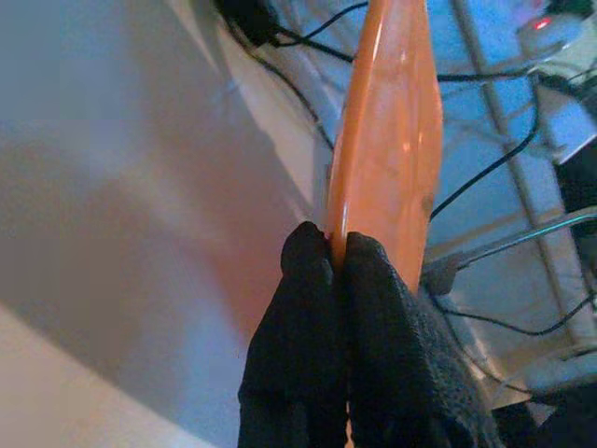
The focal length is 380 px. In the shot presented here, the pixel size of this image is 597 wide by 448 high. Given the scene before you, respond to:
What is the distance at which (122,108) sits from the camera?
164 mm

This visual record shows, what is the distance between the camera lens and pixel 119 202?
0.140m

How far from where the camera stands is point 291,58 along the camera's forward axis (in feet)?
1.391

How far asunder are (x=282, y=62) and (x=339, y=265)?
382 millimetres

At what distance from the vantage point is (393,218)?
17.9 cm

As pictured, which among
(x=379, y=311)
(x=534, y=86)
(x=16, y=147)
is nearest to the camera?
(x=379, y=311)

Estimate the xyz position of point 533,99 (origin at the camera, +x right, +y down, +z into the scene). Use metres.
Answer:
(0.277, -0.151, 0.441)

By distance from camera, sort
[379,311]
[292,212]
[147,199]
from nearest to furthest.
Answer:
[379,311] → [147,199] → [292,212]

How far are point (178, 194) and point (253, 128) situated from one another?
0.134 metres

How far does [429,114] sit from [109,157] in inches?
6.17

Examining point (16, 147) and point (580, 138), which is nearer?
point (16, 147)

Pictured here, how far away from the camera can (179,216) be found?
167 millimetres

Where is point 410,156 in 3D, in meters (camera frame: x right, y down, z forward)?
(0.055, -0.035, 0.187)

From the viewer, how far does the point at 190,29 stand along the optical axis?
0.873ft

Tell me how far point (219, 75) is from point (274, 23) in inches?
5.21

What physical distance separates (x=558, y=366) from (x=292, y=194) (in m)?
0.642

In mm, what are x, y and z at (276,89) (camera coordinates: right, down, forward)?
(-24, -142, 389)

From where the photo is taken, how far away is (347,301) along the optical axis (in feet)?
0.240

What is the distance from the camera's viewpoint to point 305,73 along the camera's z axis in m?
0.437

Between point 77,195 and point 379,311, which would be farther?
point 77,195

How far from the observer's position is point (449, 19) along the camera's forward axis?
0.404 metres

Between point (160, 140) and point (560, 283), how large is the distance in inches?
26.62

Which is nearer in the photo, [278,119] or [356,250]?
[356,250]
